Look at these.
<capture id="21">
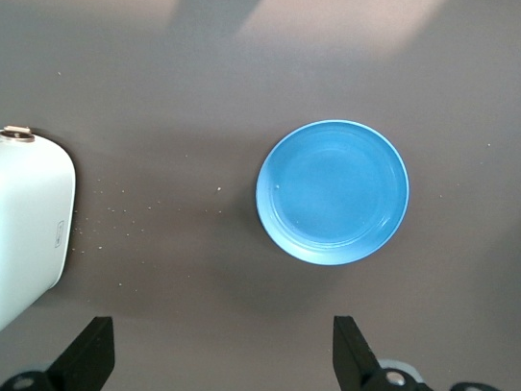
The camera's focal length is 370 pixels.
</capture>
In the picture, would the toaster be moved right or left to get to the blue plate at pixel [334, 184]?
right
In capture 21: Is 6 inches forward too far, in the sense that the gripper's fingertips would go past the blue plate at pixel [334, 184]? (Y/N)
N
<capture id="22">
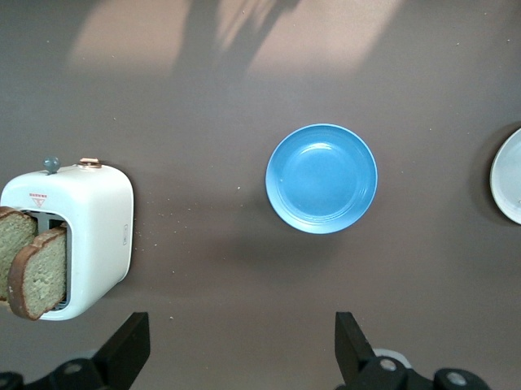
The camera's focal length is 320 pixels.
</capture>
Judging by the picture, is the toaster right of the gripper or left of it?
left
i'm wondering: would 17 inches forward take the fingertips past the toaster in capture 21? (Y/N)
Y
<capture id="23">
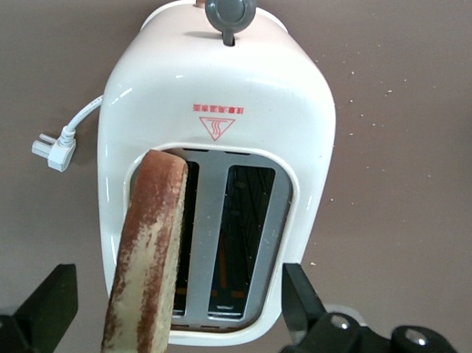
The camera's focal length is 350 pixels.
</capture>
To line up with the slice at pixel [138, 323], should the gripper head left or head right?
left
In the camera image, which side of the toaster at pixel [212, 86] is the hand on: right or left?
left
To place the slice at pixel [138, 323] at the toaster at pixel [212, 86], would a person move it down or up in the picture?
up
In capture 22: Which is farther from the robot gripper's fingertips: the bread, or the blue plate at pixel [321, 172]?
blue plate
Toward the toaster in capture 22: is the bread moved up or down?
up
